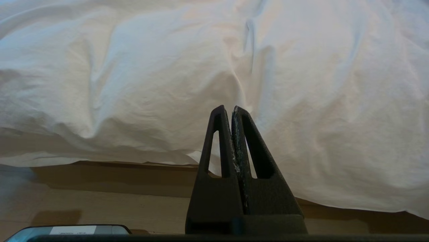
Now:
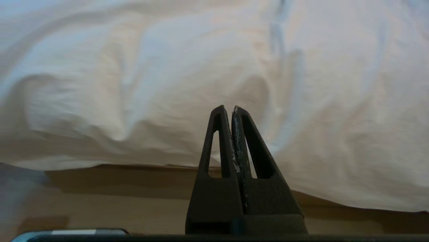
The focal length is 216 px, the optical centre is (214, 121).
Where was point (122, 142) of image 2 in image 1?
[91, 140]
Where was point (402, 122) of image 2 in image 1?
[375, 121]
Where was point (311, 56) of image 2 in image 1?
[283, 53]
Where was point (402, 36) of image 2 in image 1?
[378, 33]
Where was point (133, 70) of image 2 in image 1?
[102, 67]
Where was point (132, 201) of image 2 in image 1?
[118, 198]
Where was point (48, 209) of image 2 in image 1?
[33, 205]
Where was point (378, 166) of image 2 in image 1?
[352, 166]
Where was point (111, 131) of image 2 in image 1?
[79, 129]
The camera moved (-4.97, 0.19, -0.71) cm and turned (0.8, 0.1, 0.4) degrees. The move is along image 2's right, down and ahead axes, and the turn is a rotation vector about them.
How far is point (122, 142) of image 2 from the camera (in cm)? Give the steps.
Match in image 1: (91, 140)
Lens distortion: small
Without the rotation = (91, 140) rotated by (-0.8, -0.1, -0.4) degrees = (90, 144)
Shift in x = 90 − 122 = -32 px
Pixels from centre = 90 − 214 = -124 px
Depth = (focal length × move right − pixels from centre × move ahead) / shift = (216 × (-4.97) − (-124) × (-0.71)) / (-32) = (-1073.52 − 88.04) / (-32) = -1161.56 / (-32) = 36.3 cm
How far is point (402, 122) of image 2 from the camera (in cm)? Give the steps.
Match in image 1: (375, 121)
Lens distortion: small
Without the rotation = (375, 121) rotated by (-0.8, -0.1, -0.4) degrees = (374, 123)
Shift in x = 374 − 402 = -28 px
Pixels from centre = 374 − 214 = 160 px
Depth = (focal length × move right − pixels from centre × move ahead) / shift = (216 × (-4.97) − 160 × (-0.71)) / (-28) = (-1073.52 − (-113.6)) / (-28) = -959.92 / (-28) = 34.3 cm
